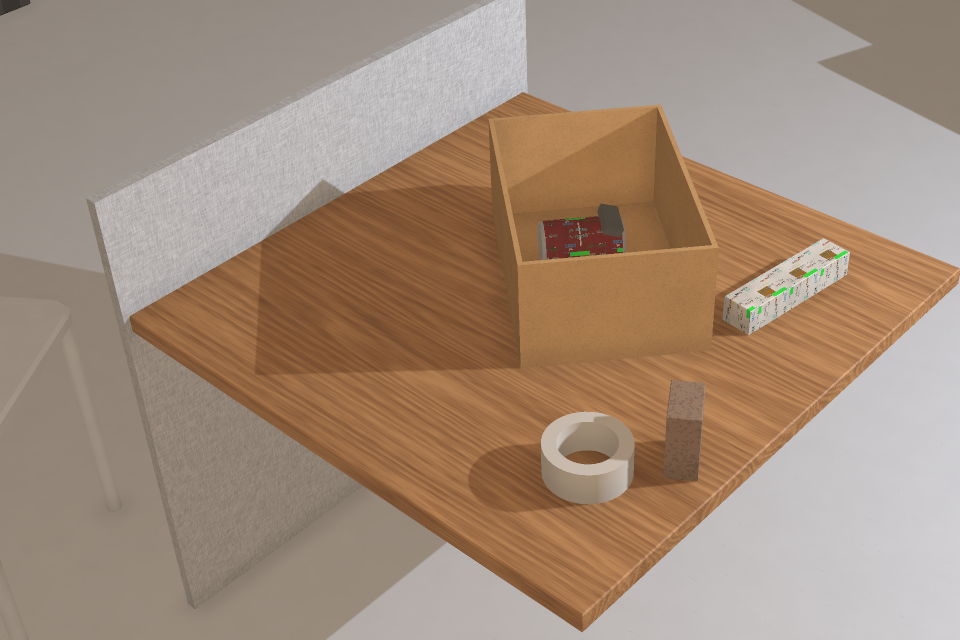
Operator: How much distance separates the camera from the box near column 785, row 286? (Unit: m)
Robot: About 1.95 m.
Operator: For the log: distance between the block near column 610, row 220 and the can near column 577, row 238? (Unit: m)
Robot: About 0.05 m.
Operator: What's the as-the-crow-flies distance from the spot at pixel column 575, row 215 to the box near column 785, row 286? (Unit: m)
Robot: About 0.38 m.
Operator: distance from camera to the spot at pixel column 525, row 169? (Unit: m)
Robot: About 2.14 m.
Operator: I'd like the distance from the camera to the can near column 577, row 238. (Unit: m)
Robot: About 2.03 m.
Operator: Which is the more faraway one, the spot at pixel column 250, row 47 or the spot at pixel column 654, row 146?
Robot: The spot at pixel column 250, row 47.
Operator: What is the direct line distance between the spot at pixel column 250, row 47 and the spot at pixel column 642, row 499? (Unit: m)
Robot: About 2.73 m.
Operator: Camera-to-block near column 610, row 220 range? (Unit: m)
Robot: About 2.03 m.
